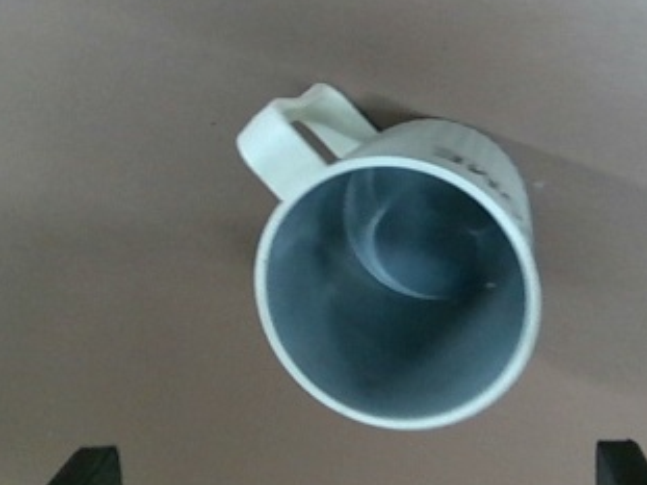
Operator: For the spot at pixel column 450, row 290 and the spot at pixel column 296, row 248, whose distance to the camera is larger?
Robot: the spot at pixel column 450, row 290
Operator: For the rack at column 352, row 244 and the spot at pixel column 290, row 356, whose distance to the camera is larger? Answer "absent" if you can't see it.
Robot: absent
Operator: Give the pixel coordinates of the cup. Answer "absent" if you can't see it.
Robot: column 398, row 292
